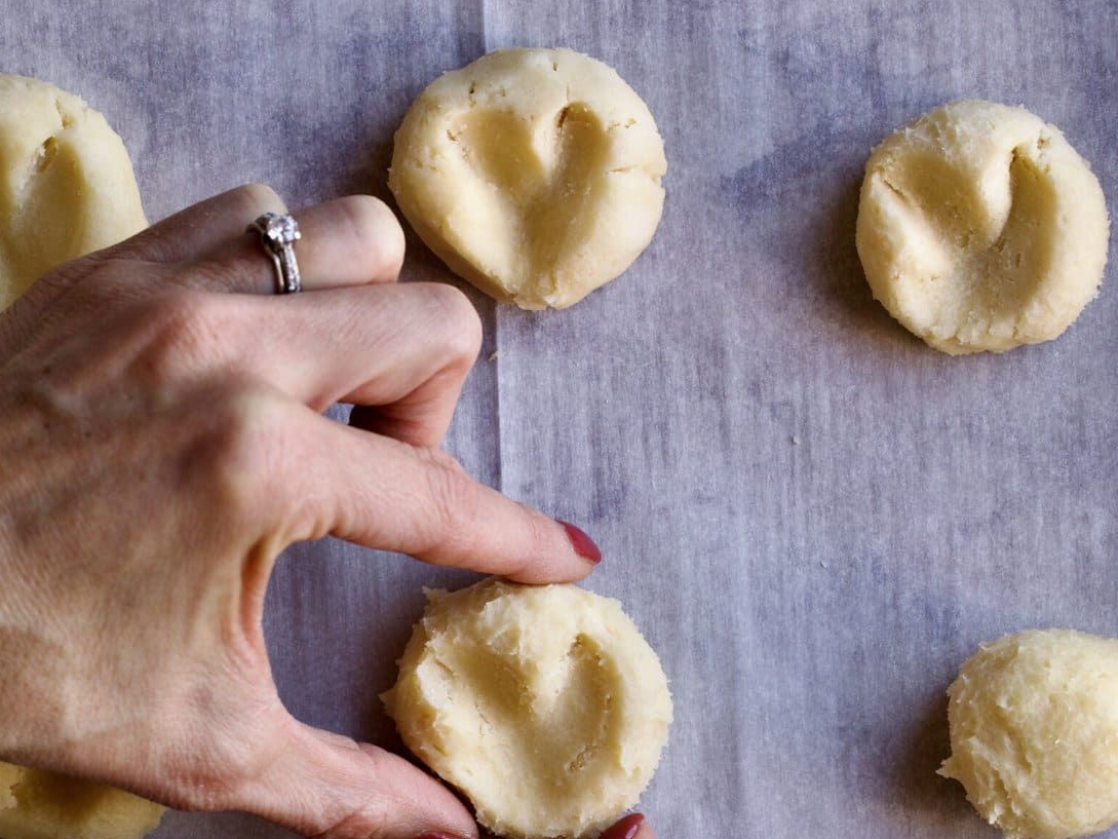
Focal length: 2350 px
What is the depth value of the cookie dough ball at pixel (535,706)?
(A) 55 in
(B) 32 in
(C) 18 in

C

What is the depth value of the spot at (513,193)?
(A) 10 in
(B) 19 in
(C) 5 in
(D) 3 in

B

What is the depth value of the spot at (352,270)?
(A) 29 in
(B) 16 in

B

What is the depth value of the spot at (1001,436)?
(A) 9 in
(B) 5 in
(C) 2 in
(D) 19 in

D

